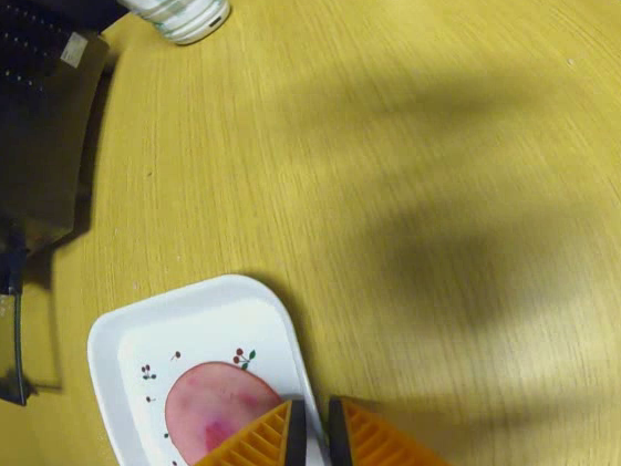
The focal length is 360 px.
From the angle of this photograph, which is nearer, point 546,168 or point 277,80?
point 546,168

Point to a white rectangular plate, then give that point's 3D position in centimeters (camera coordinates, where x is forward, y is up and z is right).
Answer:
(134, 366), at (19.3, -9.3, -11.1)

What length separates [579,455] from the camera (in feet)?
0.30

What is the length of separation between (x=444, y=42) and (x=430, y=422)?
0.721 feet

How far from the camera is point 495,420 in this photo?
11.5 cm

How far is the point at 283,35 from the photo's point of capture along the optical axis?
216 millimetres

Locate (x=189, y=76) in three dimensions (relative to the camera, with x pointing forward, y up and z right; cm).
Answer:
(24.4, 13.9, -9.2)

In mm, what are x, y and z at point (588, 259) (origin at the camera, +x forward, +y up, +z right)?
(117, -10, 114)

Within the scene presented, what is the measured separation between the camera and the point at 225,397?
161 mm

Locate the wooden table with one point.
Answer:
(487,124)

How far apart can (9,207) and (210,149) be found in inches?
5.71

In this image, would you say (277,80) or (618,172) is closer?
(618,172)

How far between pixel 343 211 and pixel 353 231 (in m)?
0.01

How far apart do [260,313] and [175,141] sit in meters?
0.15

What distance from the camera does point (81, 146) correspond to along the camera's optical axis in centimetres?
25.0

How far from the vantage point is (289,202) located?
0.585ft

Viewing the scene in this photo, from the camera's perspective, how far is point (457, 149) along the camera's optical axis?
15.1cm

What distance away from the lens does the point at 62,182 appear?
0.23 m

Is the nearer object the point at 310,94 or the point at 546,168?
the point at 546,168
